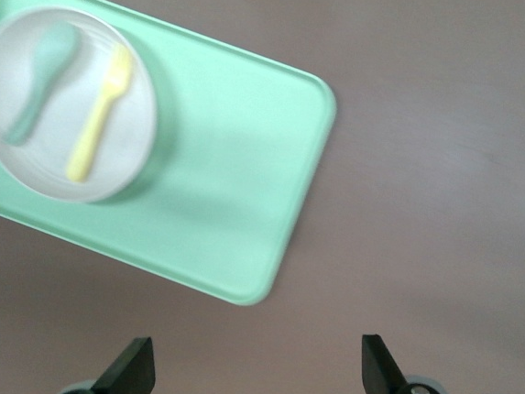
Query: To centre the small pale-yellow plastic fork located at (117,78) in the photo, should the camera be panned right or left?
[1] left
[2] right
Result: 1
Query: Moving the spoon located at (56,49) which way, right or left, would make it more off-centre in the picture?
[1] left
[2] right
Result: 1
